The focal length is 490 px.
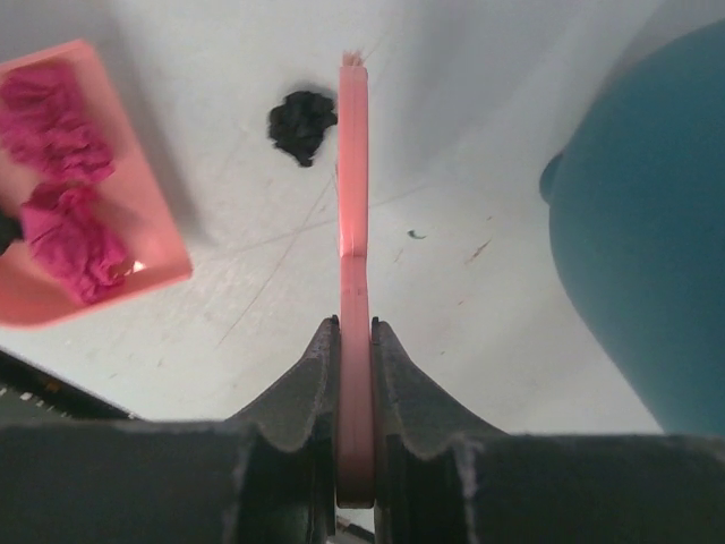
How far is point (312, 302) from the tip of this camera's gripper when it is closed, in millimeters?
208

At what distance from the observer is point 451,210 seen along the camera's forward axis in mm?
328

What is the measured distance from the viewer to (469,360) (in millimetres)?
377

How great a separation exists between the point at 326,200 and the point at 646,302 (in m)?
0.199

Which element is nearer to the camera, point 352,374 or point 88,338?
point 352,374

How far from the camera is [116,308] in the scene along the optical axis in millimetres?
353

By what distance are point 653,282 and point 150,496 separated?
0.661ft

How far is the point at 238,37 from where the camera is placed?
0.931 ft

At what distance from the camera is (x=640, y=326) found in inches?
7.73

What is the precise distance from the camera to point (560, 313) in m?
0.362

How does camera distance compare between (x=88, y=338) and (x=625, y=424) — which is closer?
(x=88, y=338)

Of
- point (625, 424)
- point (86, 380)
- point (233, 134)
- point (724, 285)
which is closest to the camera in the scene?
point (724, 285)

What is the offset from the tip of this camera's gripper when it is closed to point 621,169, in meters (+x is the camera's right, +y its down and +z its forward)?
(0.119, -0.064, 0.071)

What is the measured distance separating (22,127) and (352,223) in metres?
0.211

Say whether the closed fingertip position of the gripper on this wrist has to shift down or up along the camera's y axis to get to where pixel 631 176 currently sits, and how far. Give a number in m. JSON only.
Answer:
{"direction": "up", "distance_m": 0.059}

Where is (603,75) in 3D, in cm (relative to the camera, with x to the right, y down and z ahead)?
(14.7, -12.0, 29.6)

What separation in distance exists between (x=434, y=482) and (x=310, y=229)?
302 millimetres

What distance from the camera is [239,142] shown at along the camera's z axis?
0.308 metres

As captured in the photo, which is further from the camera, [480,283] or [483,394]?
[483,394]

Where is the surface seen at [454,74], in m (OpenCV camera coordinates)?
(0.056, -0.119, 0.294)

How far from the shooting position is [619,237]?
0.210 m

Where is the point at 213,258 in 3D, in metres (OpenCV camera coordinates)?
(-0.104, -0.009, 0.339)

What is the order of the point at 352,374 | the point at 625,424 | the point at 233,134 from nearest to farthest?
the point at 352,374 < the point at 233,134 < the point at 625,424

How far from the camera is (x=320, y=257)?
1.116ft

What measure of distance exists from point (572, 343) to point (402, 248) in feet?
0.508

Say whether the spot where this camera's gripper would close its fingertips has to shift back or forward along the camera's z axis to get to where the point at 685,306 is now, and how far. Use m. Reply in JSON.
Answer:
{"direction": "forward", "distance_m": 0.021}

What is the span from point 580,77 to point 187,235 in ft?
0.889
